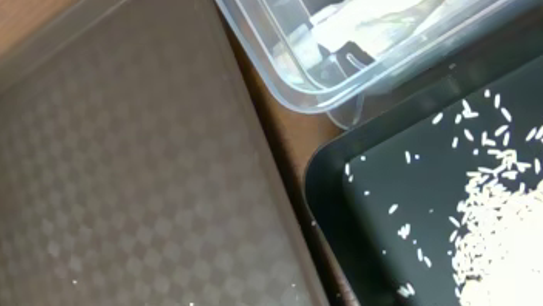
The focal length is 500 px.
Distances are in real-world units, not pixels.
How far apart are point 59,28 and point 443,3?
27.0cm

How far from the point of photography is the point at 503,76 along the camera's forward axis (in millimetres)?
256

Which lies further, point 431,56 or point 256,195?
point 256,195

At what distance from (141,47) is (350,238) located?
7.34 inches

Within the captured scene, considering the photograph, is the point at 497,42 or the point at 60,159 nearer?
the point at 497,42

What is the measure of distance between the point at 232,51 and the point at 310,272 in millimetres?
139

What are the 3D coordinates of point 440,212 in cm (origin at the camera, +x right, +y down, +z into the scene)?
(8.6, 3.1, 26.8)

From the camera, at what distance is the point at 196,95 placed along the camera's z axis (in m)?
0.319

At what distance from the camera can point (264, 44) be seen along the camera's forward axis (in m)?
0.196

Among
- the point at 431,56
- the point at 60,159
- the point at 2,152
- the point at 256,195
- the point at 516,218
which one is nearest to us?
the point at 431,56

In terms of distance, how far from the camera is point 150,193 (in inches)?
13.19

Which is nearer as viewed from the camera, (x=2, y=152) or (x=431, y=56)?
(x=431, y=56)

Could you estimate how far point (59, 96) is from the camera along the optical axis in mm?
365

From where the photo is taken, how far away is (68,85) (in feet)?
1.186

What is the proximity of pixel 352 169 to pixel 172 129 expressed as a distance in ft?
0.395

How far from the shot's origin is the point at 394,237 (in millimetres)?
277

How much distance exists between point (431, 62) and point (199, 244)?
17.5 centimetres

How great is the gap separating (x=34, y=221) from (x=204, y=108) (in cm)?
17.8

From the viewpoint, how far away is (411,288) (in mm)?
274

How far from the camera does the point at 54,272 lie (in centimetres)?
37.0

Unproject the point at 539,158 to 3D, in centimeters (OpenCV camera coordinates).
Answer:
(12.5, 0.3, 25.2)

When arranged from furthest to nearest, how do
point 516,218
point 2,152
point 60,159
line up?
point 2,152, point 60,159, point 516,218

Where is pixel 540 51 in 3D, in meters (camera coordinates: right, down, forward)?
(0.124, -0.046, 0.250)
